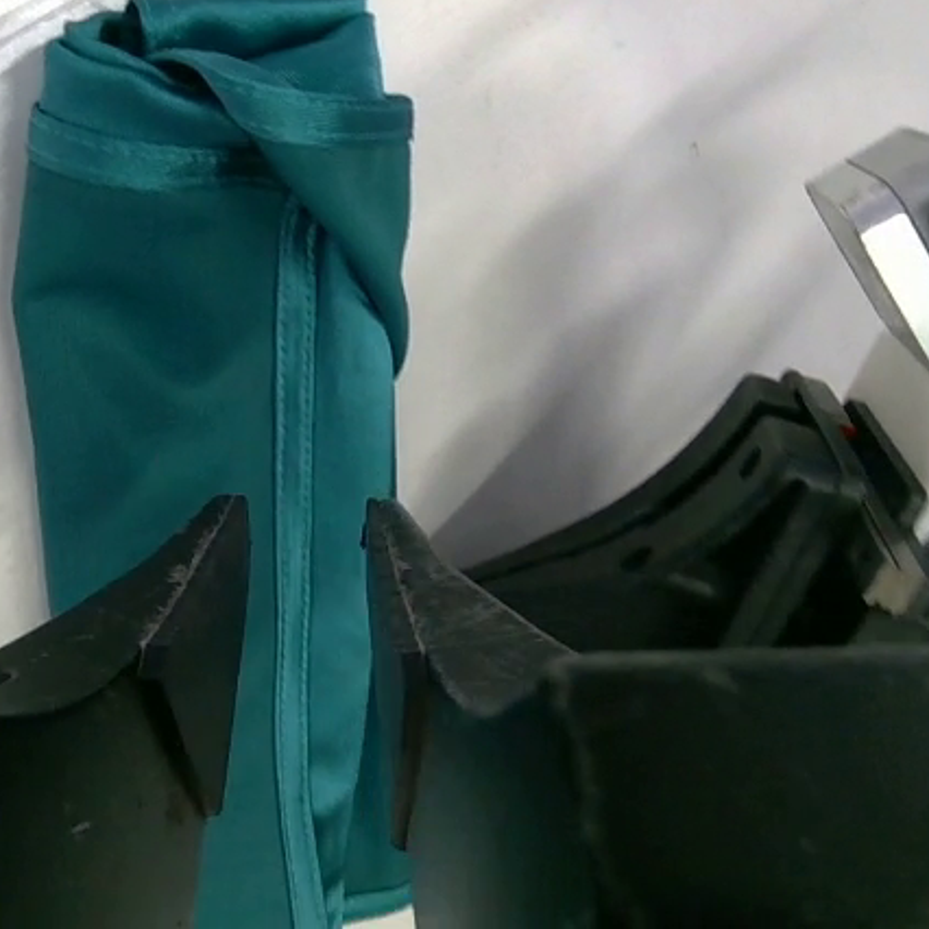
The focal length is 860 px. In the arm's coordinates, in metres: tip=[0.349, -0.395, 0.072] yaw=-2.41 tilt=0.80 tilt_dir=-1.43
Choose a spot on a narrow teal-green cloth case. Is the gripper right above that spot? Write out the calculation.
Narrow teal-green cloth case: pixel (210, 306)
Going straight down, the gripper lands at: (221, 455)
Error right in the image ≈ 0.000 m
Error up in the image ≈ 0.031 m
Image right, in the arm's axes = (cos(yaw), sin(yaw)) = (cos(-2.41), sin(-2.41)) = (-0.744, -0.668)
Image up, in the arm's axes = (-sin(yaw), cos(yaw)) = (0.668, -0.744)
Move = error right * image right + error up * image up = 0.000 * (-0.744, -0.668) + 0.031 * (0.668, -0.744) = (0.021, -0.023) m
Target = tip + move = (0.349, -0.395) + (0.021, -0.023) = (0.370, -0.418) m
Length of the move = sqrt(0.021^2 + (-0.023)^2) = 0.031 m
Lined up (within 0.02 m)? 0.031 >= 0.02, so no
